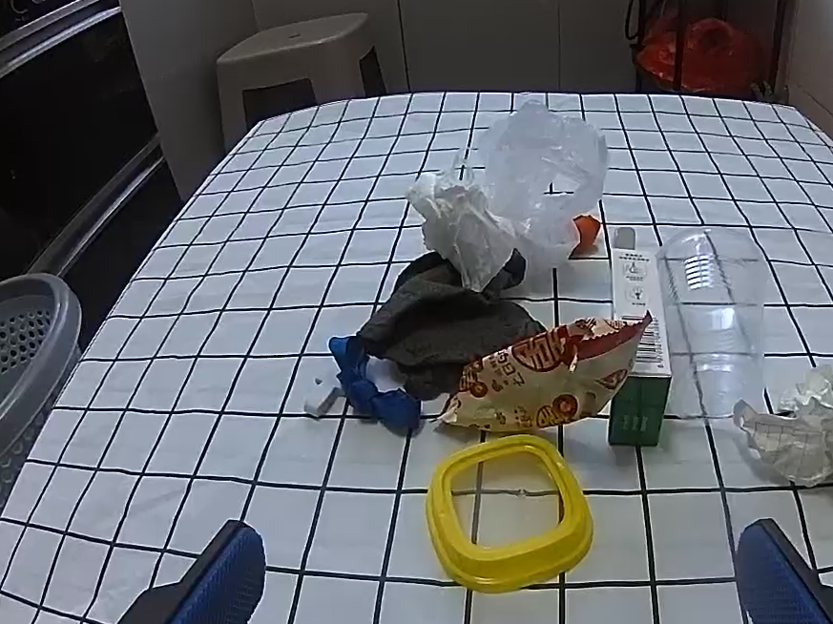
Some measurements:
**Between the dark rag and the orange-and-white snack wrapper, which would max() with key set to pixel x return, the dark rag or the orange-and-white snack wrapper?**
The orange-and-white snack wrapper

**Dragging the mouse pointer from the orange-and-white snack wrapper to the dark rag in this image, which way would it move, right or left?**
Left

